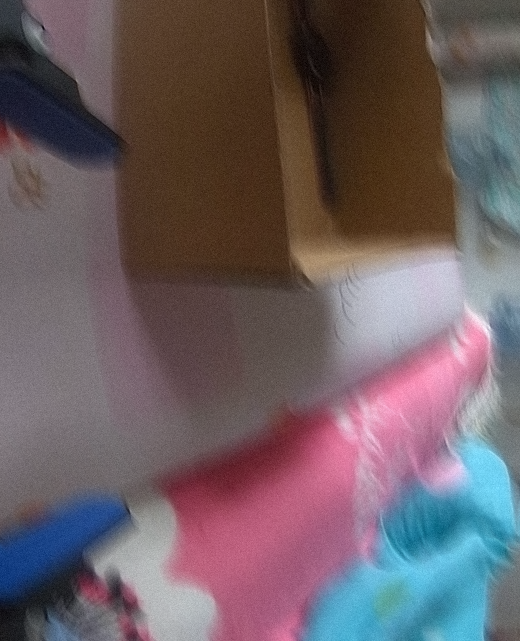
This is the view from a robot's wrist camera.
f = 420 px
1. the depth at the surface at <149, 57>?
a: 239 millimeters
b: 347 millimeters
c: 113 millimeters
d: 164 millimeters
d
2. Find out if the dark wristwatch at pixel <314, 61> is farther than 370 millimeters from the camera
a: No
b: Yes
a
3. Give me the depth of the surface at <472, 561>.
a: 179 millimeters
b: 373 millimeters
b
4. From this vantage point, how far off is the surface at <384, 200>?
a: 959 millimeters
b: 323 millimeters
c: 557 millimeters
b
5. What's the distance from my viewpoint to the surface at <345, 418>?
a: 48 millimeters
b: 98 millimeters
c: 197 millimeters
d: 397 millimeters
d
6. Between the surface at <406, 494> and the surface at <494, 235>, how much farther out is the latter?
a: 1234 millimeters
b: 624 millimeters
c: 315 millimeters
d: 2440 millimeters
a
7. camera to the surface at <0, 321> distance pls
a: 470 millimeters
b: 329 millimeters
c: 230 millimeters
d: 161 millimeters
d
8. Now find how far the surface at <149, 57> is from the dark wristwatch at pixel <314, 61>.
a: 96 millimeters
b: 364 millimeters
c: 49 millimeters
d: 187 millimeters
d
